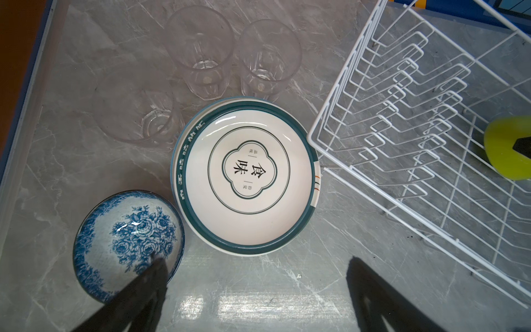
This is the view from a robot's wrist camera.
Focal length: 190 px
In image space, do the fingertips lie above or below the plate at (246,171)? Below.
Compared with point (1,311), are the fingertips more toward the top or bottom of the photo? Top.
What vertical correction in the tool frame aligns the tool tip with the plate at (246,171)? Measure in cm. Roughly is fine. 4 cm down.
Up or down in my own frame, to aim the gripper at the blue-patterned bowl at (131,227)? Down.
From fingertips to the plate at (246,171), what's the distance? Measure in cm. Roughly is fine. 18 cm.
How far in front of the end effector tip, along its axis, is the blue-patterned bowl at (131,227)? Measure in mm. 131 mm.
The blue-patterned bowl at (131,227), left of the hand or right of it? Left.
